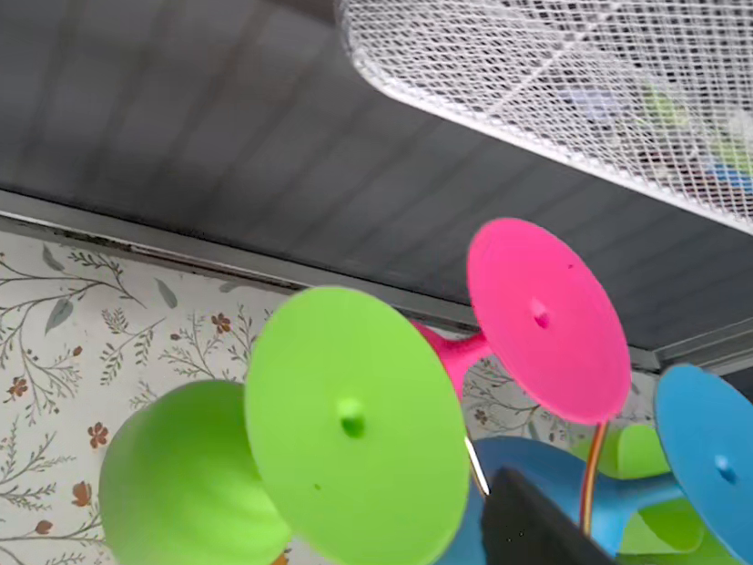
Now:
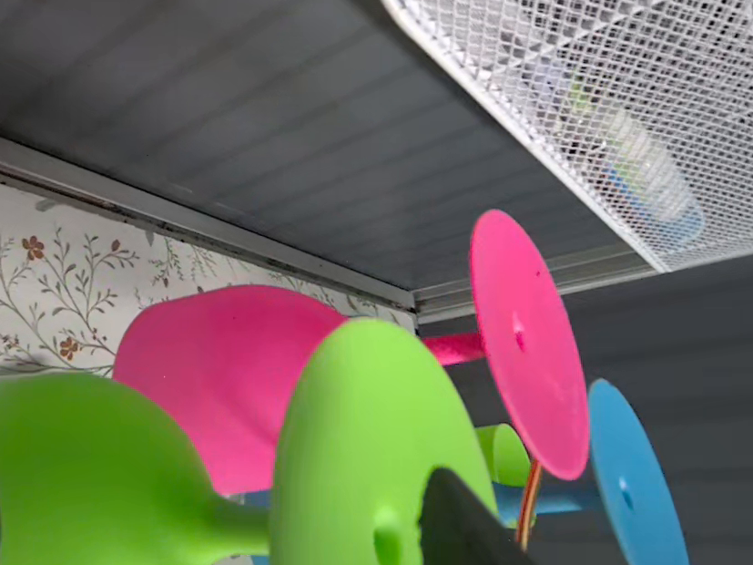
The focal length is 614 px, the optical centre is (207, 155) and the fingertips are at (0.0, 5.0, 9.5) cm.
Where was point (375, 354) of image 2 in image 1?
[333, 312]
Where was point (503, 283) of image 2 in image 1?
[515, 272]
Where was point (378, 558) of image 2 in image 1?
[344, 430]
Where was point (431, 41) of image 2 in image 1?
[411, 97]
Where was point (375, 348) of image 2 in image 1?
[333, 308]
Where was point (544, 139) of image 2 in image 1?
[592, 156]
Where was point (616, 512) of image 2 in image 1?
[697, 483]
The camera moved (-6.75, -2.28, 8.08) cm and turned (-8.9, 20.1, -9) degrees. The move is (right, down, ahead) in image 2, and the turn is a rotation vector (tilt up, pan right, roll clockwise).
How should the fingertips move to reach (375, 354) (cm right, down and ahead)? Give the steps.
In image 1: (333, 312)
Lens distortion: small
Corrected for the turn = (333, 312) rotated by (8.9, -20.1, 9) degrees = (97, 213)
Shift in x = 97 − 375 = -278 px
Pixels from centre = 97 − 207 = -110 px
Depth = (focal length × move right − pixels from centre × move ahead) ÷ shift = (614 × (-6.75) − (-110) × 8.08) ÷ (-278) = (-4144.5 − (-888.8)) ÷ (-278) = -3255.7 ÷ (-278) = 11.7 cm
Right of the camera ≈ 3.2 cm
Down from the camera ≈ 3.6 cm
Offset = (right, down, depth) − fingertips = (3.2, 3.6, 11.7) − (0.0, 5.0, 9.5) = (3.2, -1.4, 2.2) cm
Between the fingers? no
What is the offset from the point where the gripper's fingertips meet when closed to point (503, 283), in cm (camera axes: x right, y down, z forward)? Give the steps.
In image 1: (515, 272)
Lens distortion: small
Corrected for the turn = (515, 272) rotated by (8.9, -20.1, 9) degrees = (263, 194)
Shift in x = 263 − 503 = -240 px
Pixels from centre = 263 − 207 = 56 px
Depth = (focal length × move right − pixels from centre × move ahead) ÷ shift = (614 × (-6.75) − 56 × 8.08) ÷ (-240) = (-4144.5 − 452.48) ÷ (-240) = -4596.98 ÷ (-240) = 19.2 cm
Right of the camera ≈ 9.2 cm
Down from the camera ≈ 3.7 cm
Offset = (right, down, depth) − fingertips = (9.2, 3.7, 19.2) − (0.0, 5.0, 9.5) = (9.2, -1.3, 9.7) cm
Between the fingers? no
